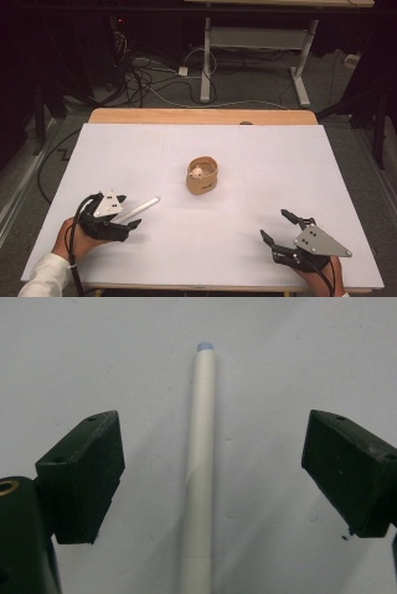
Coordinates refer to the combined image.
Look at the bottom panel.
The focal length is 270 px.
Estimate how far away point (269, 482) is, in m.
0.132
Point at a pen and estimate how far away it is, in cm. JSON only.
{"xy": [200, 464], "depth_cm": 13.8}
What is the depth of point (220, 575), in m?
0.118
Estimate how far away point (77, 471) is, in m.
0.074
